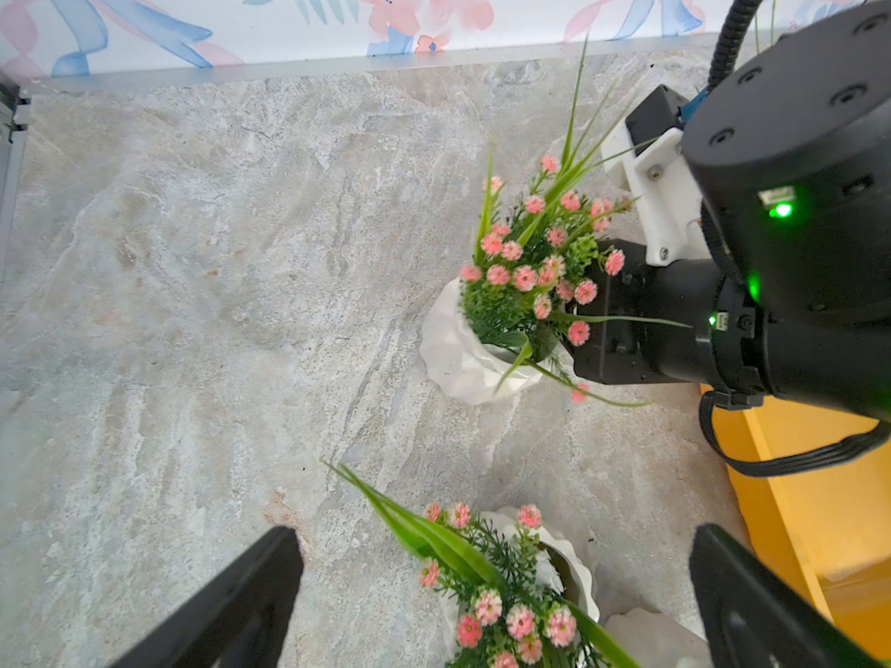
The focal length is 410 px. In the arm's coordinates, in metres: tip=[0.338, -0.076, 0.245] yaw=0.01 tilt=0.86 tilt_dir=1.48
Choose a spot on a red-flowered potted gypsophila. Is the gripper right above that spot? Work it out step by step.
Red-flowered potted gypsophila: at (524, 623)
Going straight down, the gripper lands at: (473, 513)
Offset right in the picture: about 0.019 m
Offset up in the picture: about -0.035 m
Picture right, in the arm's axes = (cos(yaw), sin(yaw)) = (cos(0.01), sin(0.01)) = (1.000, 0.010)
Picture up, in the arm's axes = (-sin(yaw), cos(yaw)) = (-0.010, 1.000)
Move = offset right * picture right + offset up * picture up = 0.019 * (1.000, 0.010) + (-0.035) * (-0.010, 1.000) = (0.019, -0.035) m
Goal = tip + move = (0.338, -0.076) + (0.019, -0.035) = (0.357, -0.111) m
Length of the move = sqrt(0.019^2 + (-0.035)^2) = 0.040 m
Lined up (within 0.02 m)? 0.040 >= 0.02, so no
